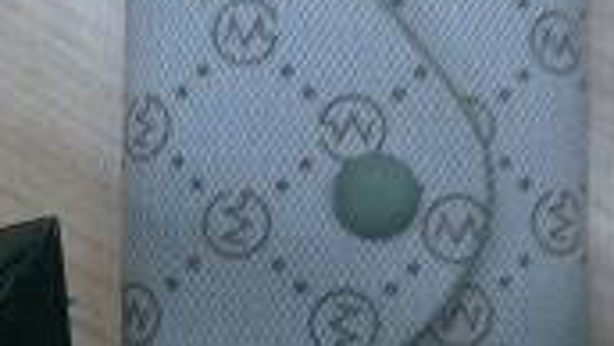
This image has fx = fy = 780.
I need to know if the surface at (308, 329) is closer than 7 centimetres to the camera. no
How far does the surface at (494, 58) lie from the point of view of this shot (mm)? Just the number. 104
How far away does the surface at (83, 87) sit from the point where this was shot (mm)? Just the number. 124
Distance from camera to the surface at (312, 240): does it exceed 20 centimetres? no
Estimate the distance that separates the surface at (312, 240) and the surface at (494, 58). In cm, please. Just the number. 3.5
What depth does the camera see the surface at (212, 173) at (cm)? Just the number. 9.8
